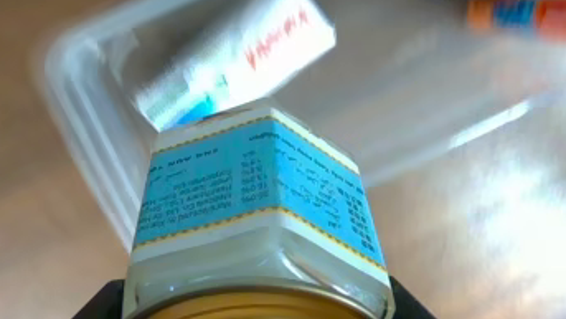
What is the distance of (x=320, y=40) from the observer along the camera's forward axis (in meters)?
0.327

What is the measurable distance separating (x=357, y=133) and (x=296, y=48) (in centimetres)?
9.0

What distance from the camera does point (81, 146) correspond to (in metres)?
0.348

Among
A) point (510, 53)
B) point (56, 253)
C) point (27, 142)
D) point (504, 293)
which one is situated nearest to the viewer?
point (27, 142)

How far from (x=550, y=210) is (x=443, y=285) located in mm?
103

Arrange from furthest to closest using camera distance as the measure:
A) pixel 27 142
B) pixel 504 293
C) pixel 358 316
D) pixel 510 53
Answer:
pixel 504 293, pixel 510 53, pixel 27 142, pixel 358 316

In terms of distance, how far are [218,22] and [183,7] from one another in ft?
0.079

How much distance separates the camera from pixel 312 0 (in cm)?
35.2

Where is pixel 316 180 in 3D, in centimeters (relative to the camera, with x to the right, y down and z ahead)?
(0.5, 0.3, 9.3)

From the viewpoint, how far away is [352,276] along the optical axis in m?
0.082

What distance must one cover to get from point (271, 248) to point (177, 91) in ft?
0.822

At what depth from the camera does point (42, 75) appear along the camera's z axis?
331 mm

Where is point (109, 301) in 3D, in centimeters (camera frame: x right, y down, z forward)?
(-2.7, 2.2, 8.4)

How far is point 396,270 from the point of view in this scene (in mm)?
423

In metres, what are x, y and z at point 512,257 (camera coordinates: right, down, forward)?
(0.181, 0.076, 0.440)

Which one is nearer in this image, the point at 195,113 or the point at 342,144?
the point at 195,113

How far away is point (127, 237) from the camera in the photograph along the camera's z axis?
371mm

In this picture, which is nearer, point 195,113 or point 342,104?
point 195,113

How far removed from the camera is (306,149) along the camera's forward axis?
0.098m

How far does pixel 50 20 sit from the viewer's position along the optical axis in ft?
1.059

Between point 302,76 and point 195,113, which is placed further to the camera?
point 302,76

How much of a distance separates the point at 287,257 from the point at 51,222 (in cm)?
32.5

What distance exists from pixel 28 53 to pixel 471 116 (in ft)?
1.013
